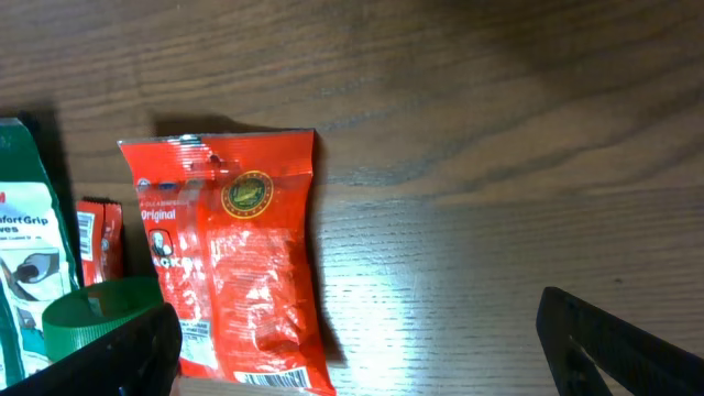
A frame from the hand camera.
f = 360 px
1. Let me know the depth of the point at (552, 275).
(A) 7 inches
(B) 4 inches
(A)
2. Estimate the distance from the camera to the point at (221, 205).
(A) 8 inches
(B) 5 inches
(A)
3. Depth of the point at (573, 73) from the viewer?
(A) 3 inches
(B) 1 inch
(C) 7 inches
(C)
